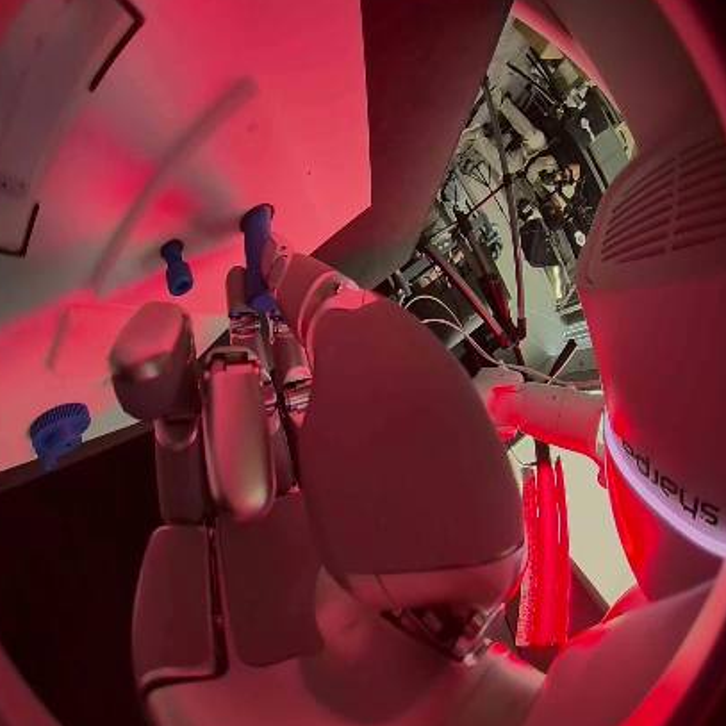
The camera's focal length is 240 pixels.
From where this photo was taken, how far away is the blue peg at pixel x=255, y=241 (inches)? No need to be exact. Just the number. 4
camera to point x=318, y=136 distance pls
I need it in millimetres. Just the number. 104
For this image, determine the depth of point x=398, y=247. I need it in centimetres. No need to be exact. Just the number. 44
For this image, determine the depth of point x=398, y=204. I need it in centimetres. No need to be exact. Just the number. 26
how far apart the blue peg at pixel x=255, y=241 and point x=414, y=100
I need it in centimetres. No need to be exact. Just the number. 13
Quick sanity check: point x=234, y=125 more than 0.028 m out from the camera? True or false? true
